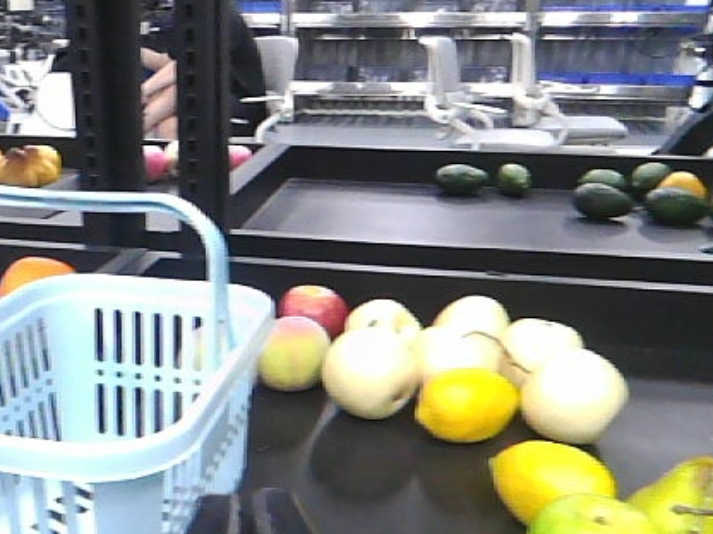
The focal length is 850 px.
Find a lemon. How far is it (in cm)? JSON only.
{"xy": [467, 404], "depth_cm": 71.1}
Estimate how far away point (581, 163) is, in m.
1.636
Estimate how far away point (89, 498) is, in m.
0.434
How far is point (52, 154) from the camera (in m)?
1.732
